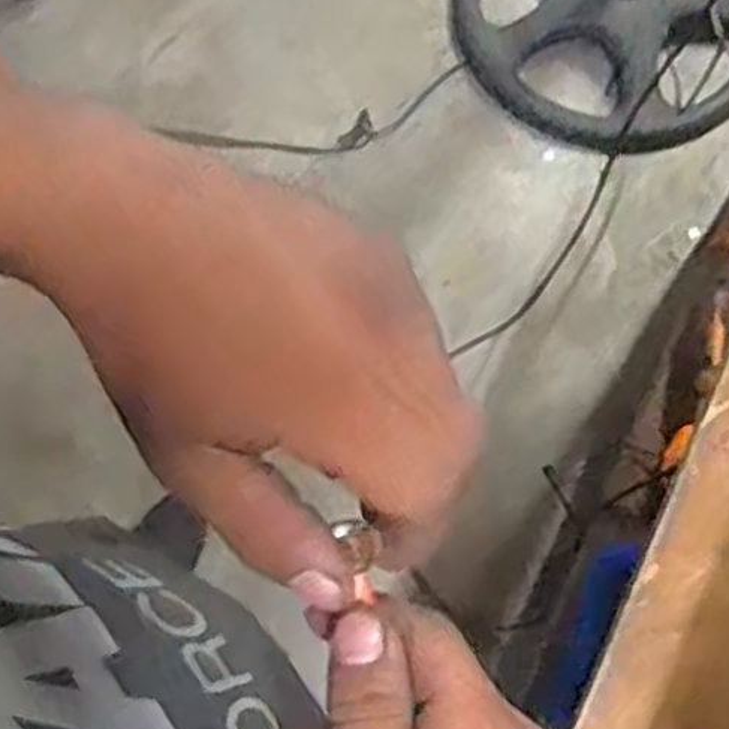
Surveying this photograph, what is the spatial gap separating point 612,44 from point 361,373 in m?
1.52

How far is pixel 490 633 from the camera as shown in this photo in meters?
1.35

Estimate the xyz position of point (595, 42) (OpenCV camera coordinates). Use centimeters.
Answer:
(34.4, -47.6, 165.7)

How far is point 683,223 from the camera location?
1552mm

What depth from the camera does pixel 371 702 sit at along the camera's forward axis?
10.84 inches

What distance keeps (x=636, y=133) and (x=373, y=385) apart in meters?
1.45

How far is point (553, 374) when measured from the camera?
4.945 ft

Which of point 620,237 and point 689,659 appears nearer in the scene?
point 689,659

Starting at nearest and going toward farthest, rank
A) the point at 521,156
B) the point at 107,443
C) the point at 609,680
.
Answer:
the point at 609,680 < the point at 107,443 < the point at 521,156

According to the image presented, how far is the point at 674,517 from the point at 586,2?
4.035ft

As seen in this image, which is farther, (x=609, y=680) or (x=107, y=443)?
(x=107, y=443)

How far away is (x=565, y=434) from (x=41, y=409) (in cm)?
75.2

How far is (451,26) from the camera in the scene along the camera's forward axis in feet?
5.61

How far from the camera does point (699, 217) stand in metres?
1.56

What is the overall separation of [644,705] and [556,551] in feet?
2.66

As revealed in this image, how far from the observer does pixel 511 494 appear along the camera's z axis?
1.43 m

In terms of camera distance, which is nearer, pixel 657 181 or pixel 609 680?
pixel 609 680

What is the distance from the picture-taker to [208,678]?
339mm

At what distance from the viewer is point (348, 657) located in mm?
283

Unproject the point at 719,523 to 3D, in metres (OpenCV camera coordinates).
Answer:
(0.200, 0.090, 0.596)

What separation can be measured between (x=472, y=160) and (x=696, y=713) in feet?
3.71

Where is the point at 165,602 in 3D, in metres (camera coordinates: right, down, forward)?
(-0.070, 0.083, 0.361)

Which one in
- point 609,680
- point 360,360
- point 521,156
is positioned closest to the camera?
point 360,360
